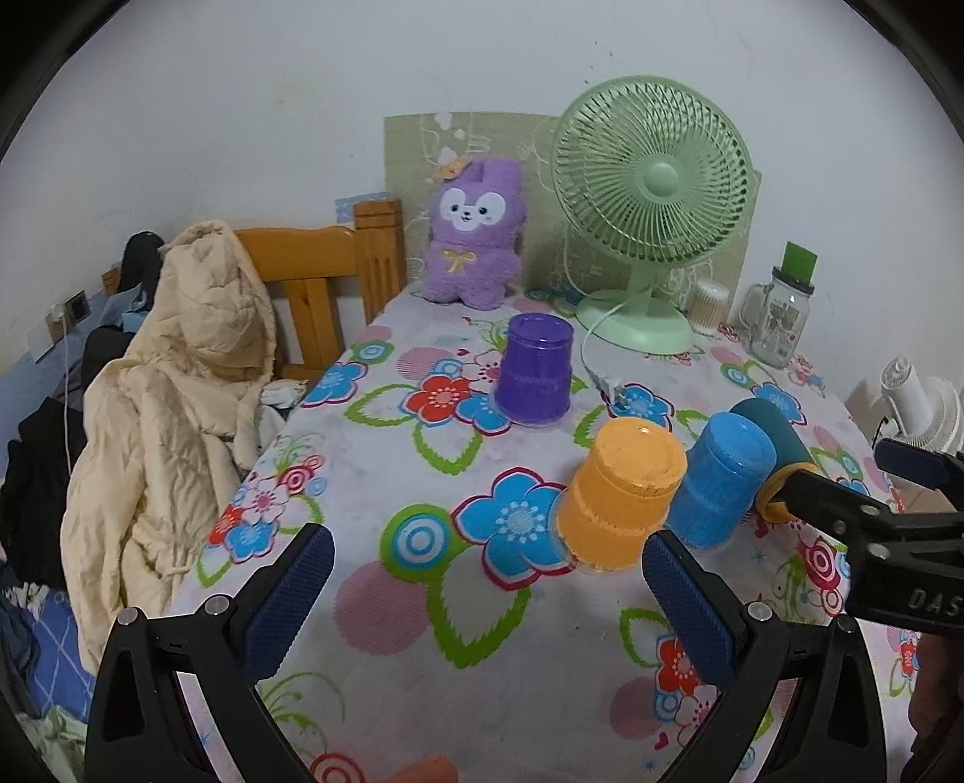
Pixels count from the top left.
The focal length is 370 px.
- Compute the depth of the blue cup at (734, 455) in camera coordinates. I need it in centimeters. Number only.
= 17.7
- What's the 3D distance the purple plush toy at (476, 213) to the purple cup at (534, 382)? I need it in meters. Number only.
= 0.290
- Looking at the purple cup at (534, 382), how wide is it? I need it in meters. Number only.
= 0.058
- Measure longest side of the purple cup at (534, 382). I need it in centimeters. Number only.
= 9.3
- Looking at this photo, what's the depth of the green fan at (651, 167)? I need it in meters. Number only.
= 0.260
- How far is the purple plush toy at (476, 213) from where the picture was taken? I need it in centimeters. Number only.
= 43.7
